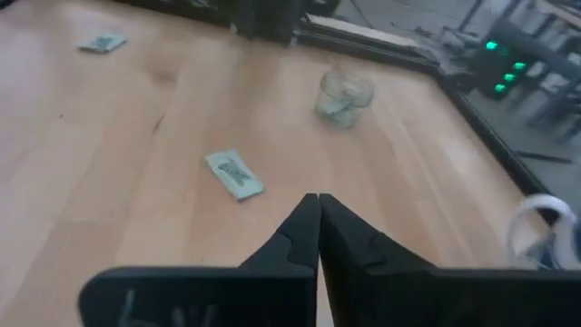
1. Depth of the spot at <430, 100> from the viewer in inches? Leave out the unit.
21.2
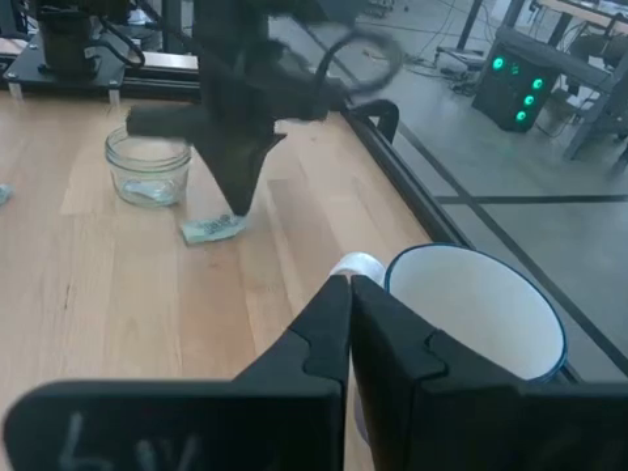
2. Depth of the spot at <558, 230> from the viewer in inches? Leave out the unit.
91.1
